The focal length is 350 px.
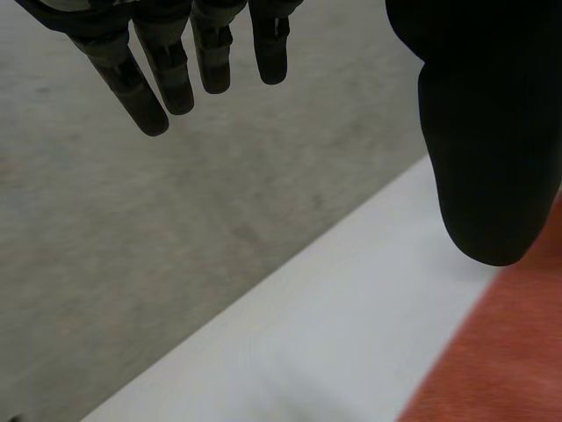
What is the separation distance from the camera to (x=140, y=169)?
24.64 inches

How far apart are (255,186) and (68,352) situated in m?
0.444

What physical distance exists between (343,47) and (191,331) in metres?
0.709

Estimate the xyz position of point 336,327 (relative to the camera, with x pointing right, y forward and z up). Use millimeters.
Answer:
(68, 427, -141)

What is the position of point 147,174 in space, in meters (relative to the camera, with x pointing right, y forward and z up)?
(-0.247, 0.630, 0.072)

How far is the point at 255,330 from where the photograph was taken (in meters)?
0.534

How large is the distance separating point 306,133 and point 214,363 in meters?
0.503

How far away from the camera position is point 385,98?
86.0 centimetres

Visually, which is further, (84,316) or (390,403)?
(84,316)

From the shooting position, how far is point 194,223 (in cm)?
66.6

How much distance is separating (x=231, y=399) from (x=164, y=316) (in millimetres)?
285

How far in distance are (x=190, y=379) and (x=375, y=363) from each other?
29.2 cm

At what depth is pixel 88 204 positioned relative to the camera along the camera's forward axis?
0.589 meters

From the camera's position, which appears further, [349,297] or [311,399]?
[349,297]

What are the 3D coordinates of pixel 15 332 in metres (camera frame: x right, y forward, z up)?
(-0.424, 0.543, -0.189)

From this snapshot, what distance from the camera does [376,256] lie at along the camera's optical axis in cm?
54.7

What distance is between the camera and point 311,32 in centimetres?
76.8

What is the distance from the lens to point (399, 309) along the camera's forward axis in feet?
1.304

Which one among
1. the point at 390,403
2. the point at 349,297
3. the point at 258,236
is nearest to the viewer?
the point at 390,403

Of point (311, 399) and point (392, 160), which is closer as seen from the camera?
point (311, 399)

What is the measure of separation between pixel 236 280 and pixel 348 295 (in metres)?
0.287

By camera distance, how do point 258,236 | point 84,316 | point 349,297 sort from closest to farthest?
point 349,297 → point 84,316 → point 258,236

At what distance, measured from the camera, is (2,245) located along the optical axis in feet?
1.768
